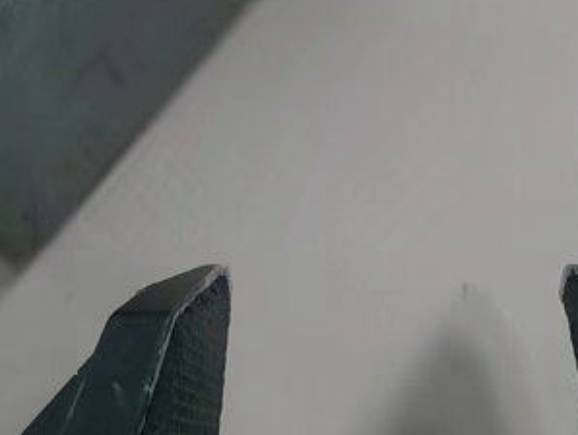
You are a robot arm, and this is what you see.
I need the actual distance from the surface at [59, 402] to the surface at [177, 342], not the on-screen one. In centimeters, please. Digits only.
1.4

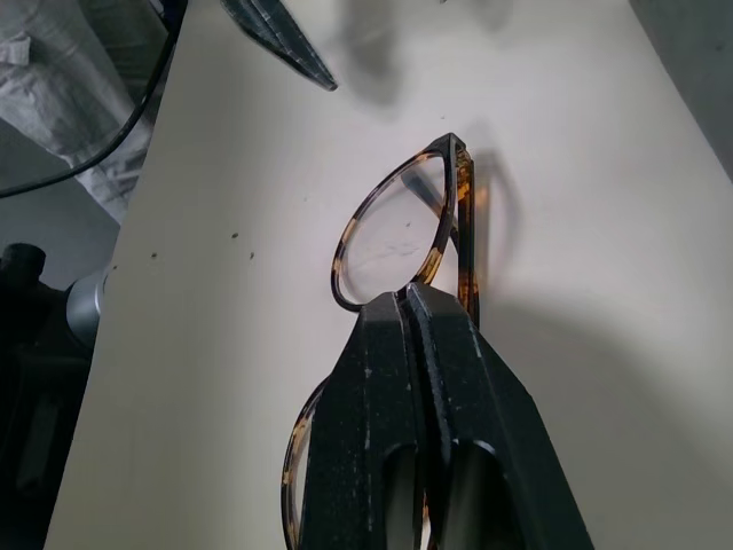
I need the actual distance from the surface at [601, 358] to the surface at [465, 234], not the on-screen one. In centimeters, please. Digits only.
4.9

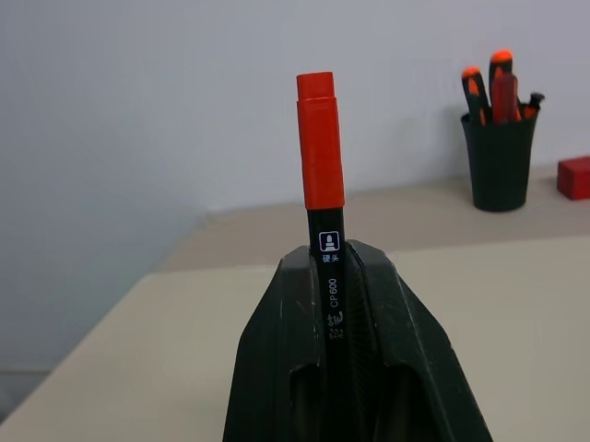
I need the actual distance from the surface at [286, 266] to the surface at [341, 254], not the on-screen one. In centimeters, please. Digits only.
1.6

